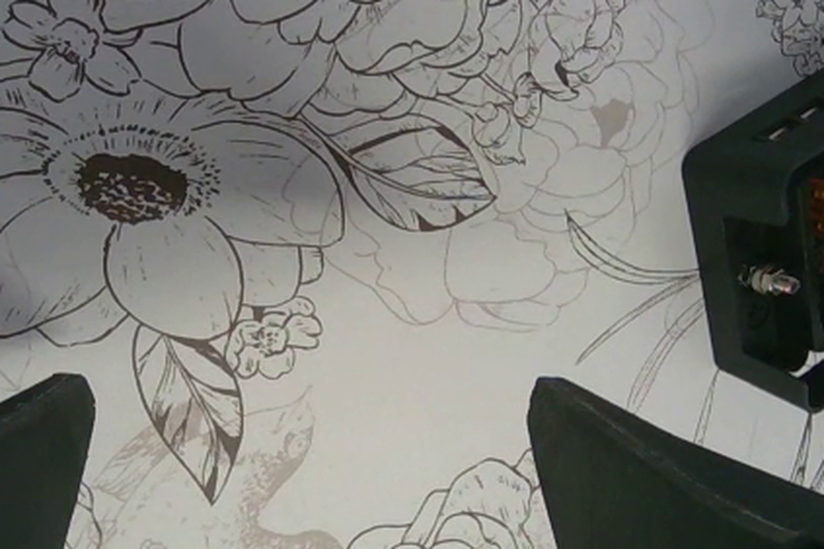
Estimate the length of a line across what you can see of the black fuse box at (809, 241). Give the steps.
Physical size ~ 9.9 cm
Endpoints: (809, 78), (809, 409)
Size in pixels = 409 - 78 = 331 px
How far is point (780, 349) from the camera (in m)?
0.232
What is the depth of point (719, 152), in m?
0.212
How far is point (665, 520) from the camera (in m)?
0.089
